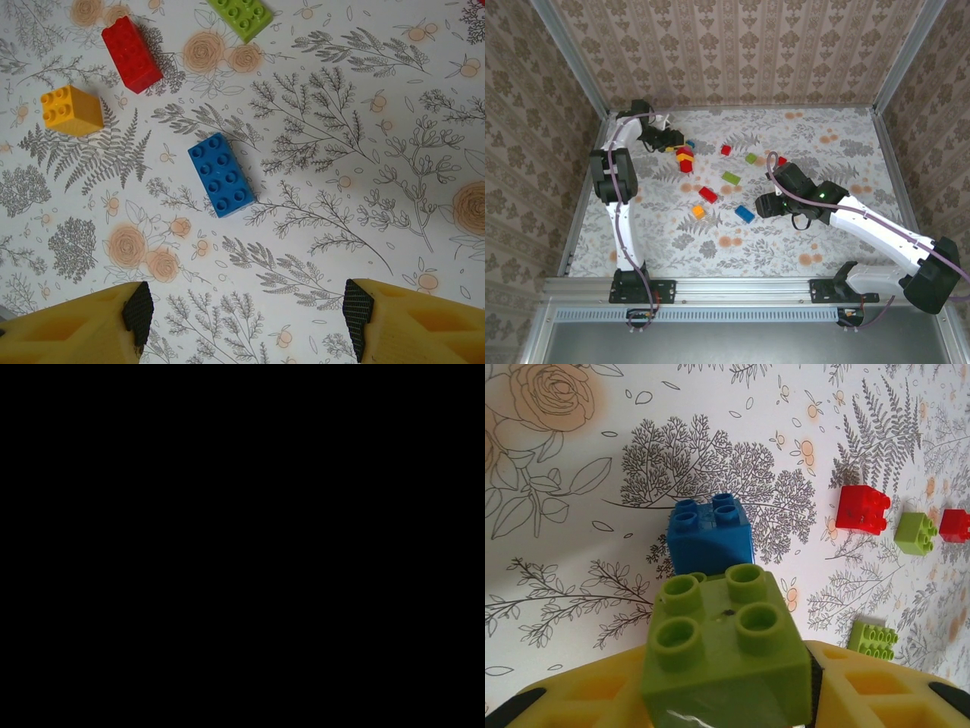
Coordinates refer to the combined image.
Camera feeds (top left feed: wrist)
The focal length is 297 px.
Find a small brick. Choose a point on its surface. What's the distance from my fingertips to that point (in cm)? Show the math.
Where the fingertips would meet: at (248, 294), depth ≈ 9.3 cm
Small brick: at (72, 109), depth ≈ 25.6 cm
Forward = object depth − fingertip depth = 25.6 − 9.3 = 16.3 cm
Right of the fingertips ≈ -15.2 cm
Down from the fingertips ≈ -9.8 cm
Straight-line distance = √(forward² + right² + down²) = √(16.3² + (-15.2)² + (-9.8)²) = 24.3 cm
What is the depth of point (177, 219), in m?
0.27
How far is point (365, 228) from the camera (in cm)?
22.9
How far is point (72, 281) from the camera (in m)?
0.29
